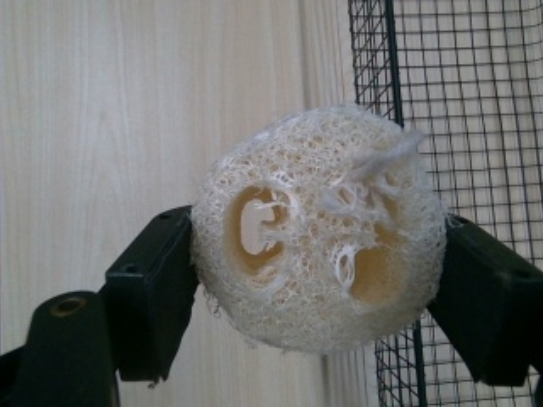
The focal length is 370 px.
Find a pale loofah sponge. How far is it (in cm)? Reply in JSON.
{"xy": [319, 216], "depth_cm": 7.4}
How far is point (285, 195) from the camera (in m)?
0.076
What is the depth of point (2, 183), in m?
0.243
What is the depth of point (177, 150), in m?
0.252
